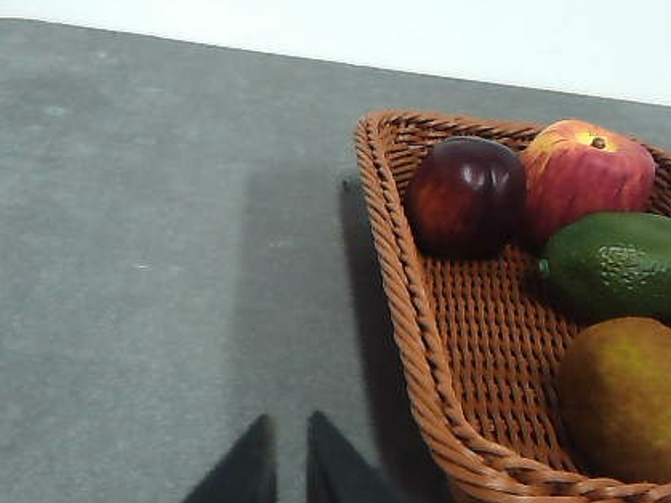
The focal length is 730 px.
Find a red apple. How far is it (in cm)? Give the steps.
Position in the image: (585, 170)
Endpoints: (527, 190), (645, 150)
Size in the image = √((645 - 527)² + (190 - 150)²) = 125 px
True size ≈ 6.4 cm
Distance = focal length × true size / size in the image = 730 × 6.4 / 125 = 37.4 cm
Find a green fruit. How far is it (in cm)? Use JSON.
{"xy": [612, 263], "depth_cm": 33.6}
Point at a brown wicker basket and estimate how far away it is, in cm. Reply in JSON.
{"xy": [481, 343], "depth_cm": 33.7}
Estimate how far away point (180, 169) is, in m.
0.470
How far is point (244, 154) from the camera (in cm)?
50.1
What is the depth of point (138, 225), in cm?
40.2
